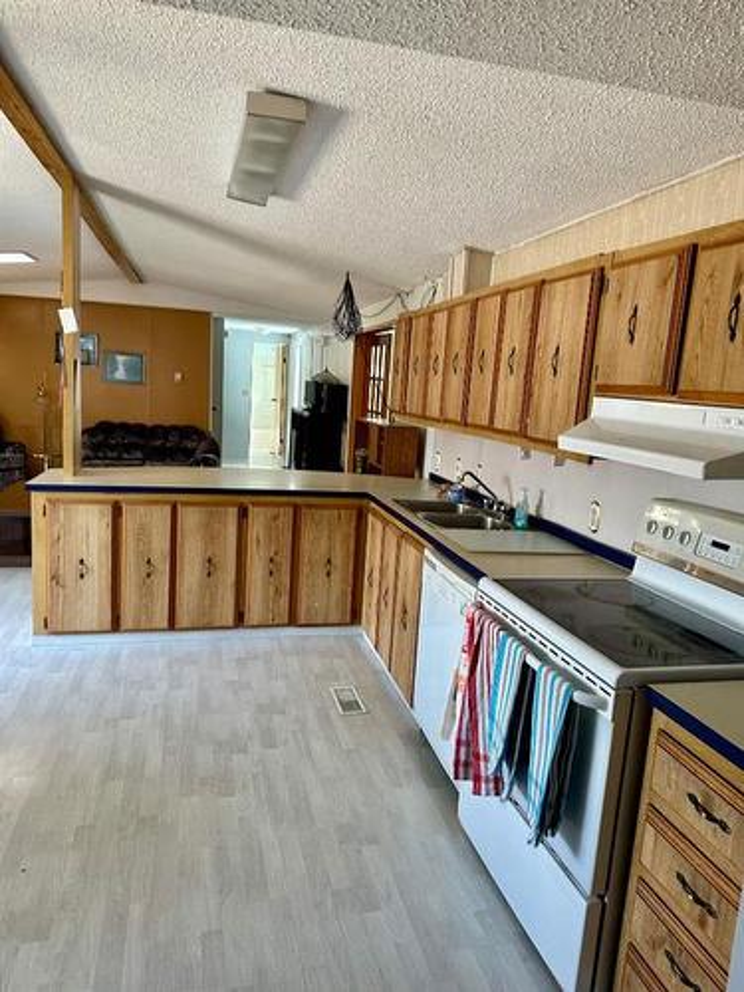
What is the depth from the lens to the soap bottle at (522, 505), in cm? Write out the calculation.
Edges: (523, 487), (520, 529)
True size across the view ≈ 19.6 cm
Size in the image = √((523 - 520)² + (529 - 487)²) = 42 px
Focal length ≈ 680 px
Distance from the camera = focal length × true size / size in the image = 680 × 19.6 / 42 = 317.3 cm
